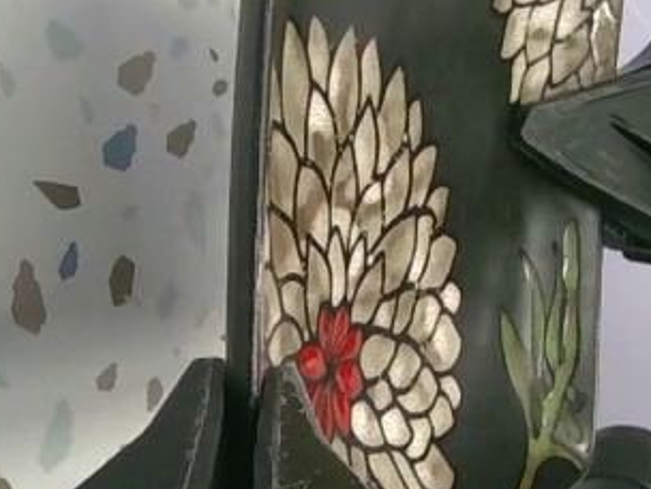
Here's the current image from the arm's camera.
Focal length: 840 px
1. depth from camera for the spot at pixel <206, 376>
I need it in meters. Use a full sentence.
The distance from the camera to the spot at pixel <206, 376> is 0.130m.
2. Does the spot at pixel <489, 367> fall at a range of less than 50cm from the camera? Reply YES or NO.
YES
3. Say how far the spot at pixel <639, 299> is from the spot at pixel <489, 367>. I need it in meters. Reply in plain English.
Straight-line distance, the spot at pixel <639, 299> to the spot at pixel <489, 367>: 0.511m.
